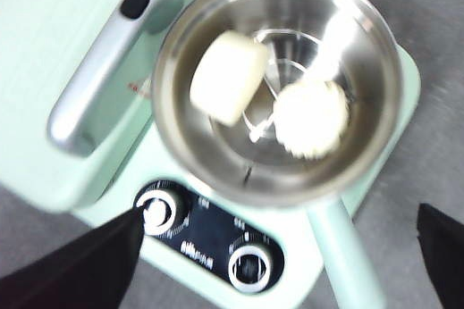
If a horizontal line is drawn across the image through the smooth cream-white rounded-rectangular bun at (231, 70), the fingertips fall below it.
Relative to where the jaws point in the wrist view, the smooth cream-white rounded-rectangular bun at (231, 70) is 1.0 centimetres up.
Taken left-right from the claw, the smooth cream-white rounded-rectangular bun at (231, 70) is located 3.2 centimetres to the left.
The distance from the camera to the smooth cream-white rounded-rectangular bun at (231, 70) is 25.8 centimetres.
